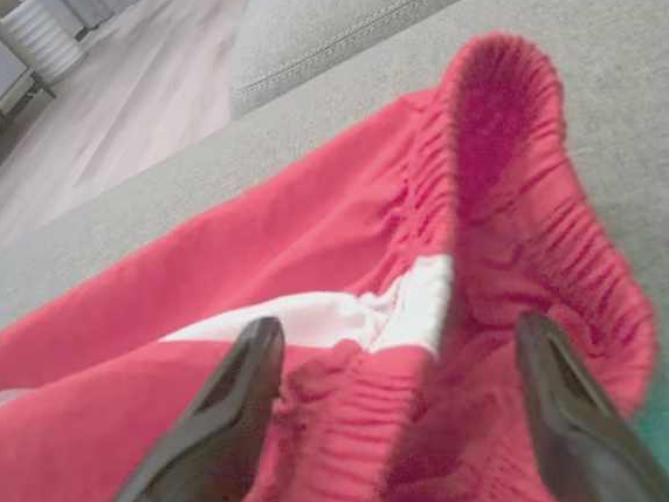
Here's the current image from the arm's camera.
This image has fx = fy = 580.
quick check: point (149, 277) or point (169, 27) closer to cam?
Point (149, 277)
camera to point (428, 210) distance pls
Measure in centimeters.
11.3 centimeters
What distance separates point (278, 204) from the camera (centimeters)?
16.1 centimeters
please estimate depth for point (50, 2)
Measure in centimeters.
355.3 centimeters
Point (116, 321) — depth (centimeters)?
17.6 centimeters
